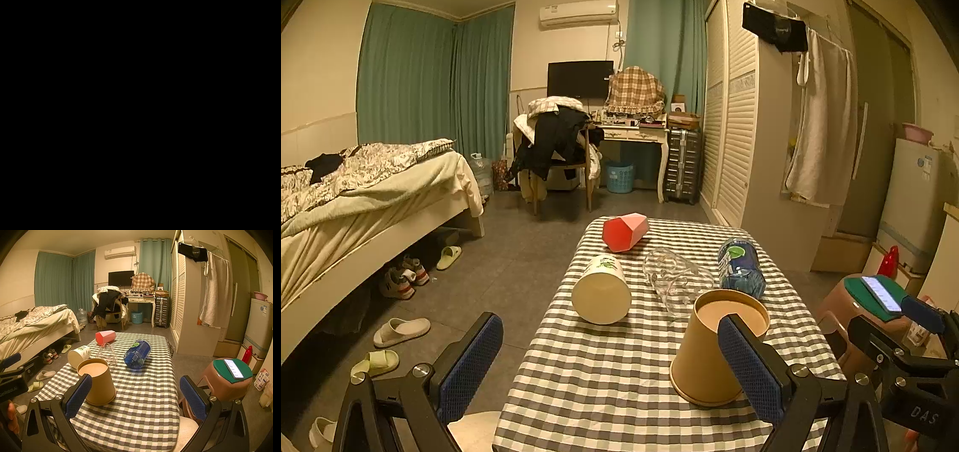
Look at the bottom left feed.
The camera is separated from the blue bottle seen at (x=138, y=353) by 319 mm.
Between the white paper cup seen at (x=78, y=354) and the red faceted cup seen at (x=105, y=336), the more distant from the lens is the red faceted cup.
The width across the blue bottle seen at (x=138, y=353) works out to 62 mm.
